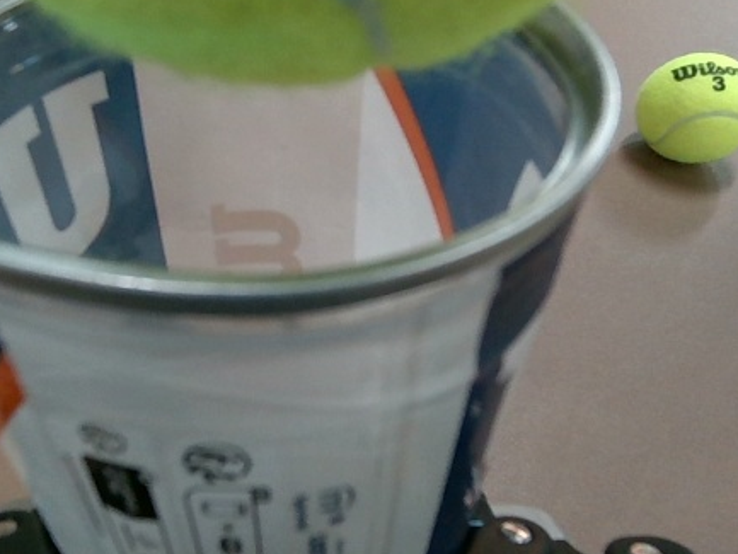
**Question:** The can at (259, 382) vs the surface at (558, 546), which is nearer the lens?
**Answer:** the can at (259, 382)

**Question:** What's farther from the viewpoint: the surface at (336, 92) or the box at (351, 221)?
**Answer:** I can't find the box in this picture.

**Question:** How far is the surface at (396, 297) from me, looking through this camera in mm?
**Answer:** 61 mm

